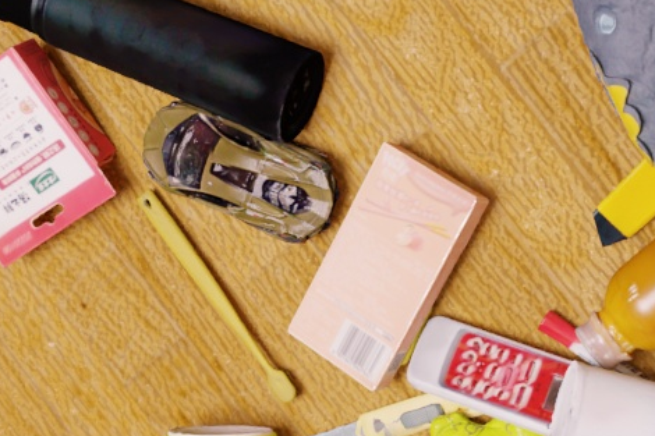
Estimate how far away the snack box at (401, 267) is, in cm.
90.0
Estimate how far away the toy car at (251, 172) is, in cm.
92.0
